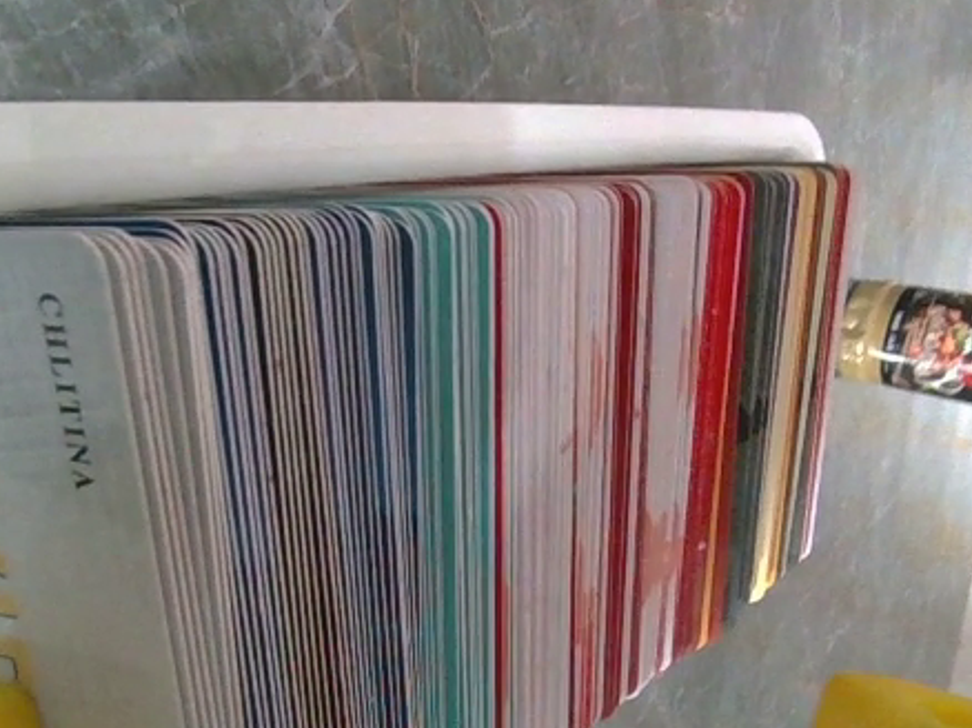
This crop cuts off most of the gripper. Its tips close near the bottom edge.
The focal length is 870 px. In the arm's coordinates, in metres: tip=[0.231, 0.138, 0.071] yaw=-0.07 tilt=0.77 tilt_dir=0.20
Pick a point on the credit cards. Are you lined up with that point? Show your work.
Credit cards: at (431, 487)
Where the gripper would land if lowered straight down: (366, 678)
Gap right in the image ≈ 0.012 m
Gap up in the image ≈ 0.021 m
Image right, in the arm's axes = (cos(yaw), sin(yaw)) = (cos(-0.07), sin(-0.07)) = (0.998, -0.070)
Image up, in the arm's axes = (-sin(yaw), cos(yaw)) = (0.070, 0.998)
Move = gap right × image right + gap up × image up = 0.012 × (0.998, -0.070) + 0.021 × (0.070, 0.998) = (0.013, 0.020) m
Goal = tip + move = (0.231, 0.138) + (0.013, 0.020) = (0.244, 0.158) m
Distance to move = √(0.013² + 0.020²) = 0.024 m
Lined up (within 0.02 m)? 0.024 ≥ 0.02, so no
